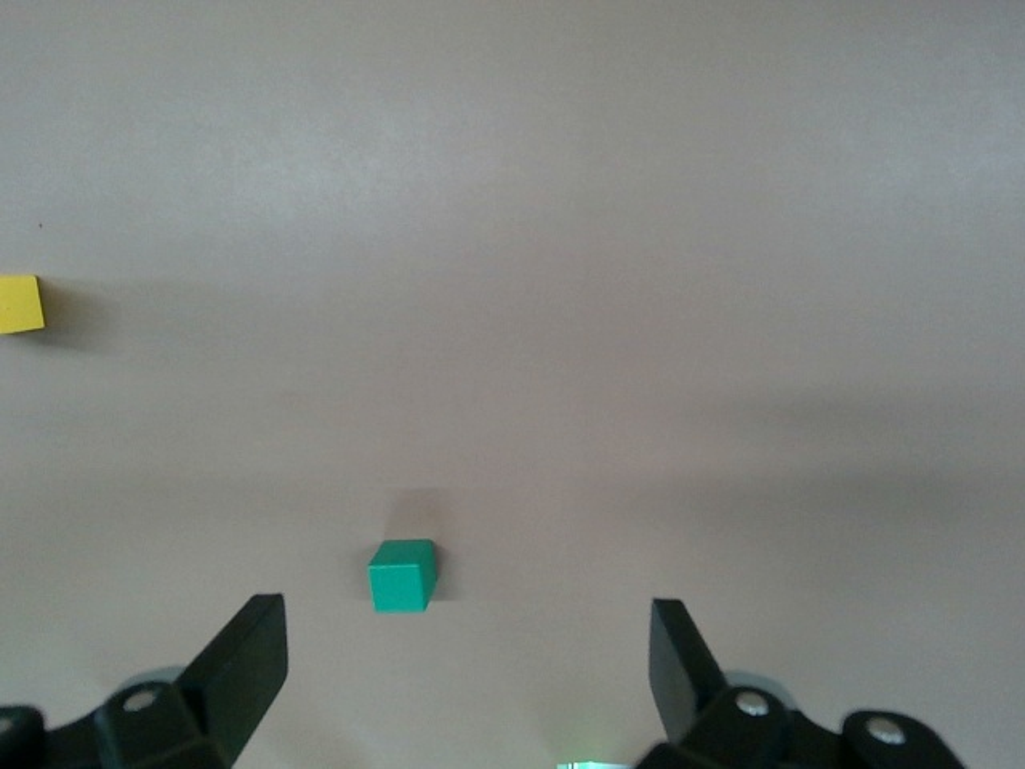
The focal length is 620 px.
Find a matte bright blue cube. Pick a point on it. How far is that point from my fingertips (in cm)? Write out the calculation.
Where the fingertips would meet: at (475, 612), depth ≈ 16.4 cm
Matte bright blue cube: at (404, 572), depth ≈ 55.9 cm
Ahead = object depth - fingertip depth = 55.9 - 16.4 = 39.5 cm
Right of the fingertips ≈ -9.0 cm
Down from the fingertips ≈ 10.8 cm
Straight-line distance = √(ahead² + right² + down²) = √(39.5² + (-9.0)² + 10.8²) = 41.9 cm
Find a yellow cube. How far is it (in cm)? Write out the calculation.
Pixel: (20, 289)
Edge pixels: (22, 276), (22, 330)
Apparent size = 330 - 276 = 54 px
Real size ≈ 5.1 cm
Depth = focal length × real size / apparent size = 620 × 5.1 / 54 = 58.6 cm
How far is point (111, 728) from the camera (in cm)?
9.6
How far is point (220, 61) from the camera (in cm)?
52.2
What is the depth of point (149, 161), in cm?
54.7
